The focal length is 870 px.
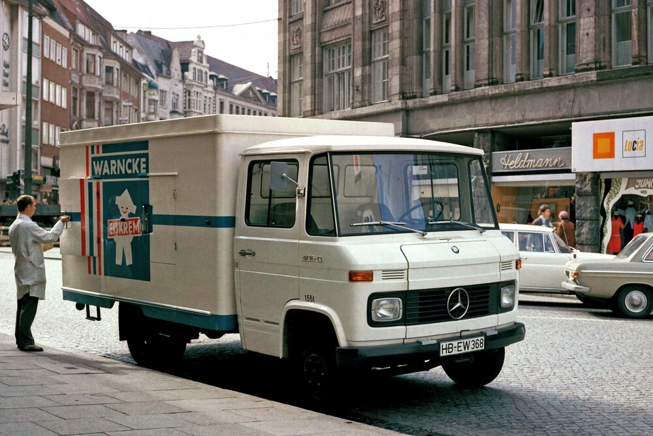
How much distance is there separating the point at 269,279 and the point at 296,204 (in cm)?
76

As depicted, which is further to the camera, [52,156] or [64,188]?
[52,156]

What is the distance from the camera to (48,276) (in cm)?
2402

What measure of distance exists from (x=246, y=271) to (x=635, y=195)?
732 inches

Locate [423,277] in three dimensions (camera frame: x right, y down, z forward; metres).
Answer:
(0.81, 0.49, 7.21)

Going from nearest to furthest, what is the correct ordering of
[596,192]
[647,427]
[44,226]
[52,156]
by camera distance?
[647,427] < [596,192] < [44,226] < [52,156]

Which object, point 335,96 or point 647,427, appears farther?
point 335,96

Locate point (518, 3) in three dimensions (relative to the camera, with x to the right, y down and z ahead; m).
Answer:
(5.82, -6.49, 26.25)

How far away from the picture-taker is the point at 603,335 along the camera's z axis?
12242 mm

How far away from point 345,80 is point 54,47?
4320cm

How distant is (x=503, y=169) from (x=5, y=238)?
28.3m

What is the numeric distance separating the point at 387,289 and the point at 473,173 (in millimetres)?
1776

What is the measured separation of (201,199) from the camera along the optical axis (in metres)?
8.48

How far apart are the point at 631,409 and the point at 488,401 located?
1218 mm

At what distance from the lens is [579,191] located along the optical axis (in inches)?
984

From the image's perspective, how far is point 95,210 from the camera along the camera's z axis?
1017 cm

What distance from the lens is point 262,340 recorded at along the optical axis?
312 inches

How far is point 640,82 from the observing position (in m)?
23.2

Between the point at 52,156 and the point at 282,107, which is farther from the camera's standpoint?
the point at 52,156

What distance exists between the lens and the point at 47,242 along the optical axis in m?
9.96

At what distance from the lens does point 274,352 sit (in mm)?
7820

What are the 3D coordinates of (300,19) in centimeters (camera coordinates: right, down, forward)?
(-112, -837, 3666)

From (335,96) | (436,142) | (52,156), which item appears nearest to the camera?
(436,142)
